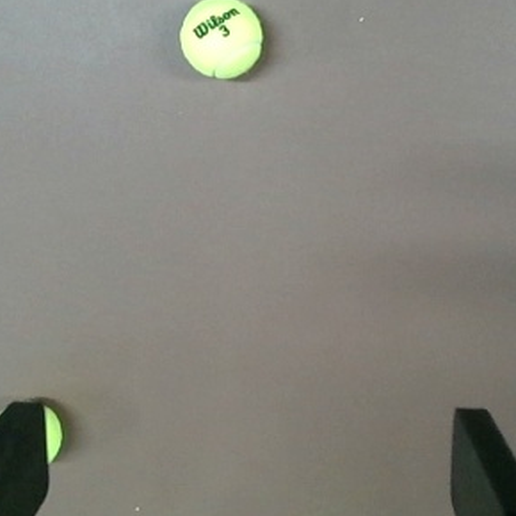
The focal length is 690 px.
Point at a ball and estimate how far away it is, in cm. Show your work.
Location: (223, 40)
Opposite edges: (180, 37), (262, 37)
Size in the image = 262 - 180 = 82 px
Actual size ≈ 6.8 cm
Distance = focal length × actual size / size in the image = 690 × 6.8 / 82 = 57.2 cm
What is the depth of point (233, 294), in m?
0.66
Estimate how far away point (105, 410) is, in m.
0.69
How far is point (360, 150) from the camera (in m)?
0.64
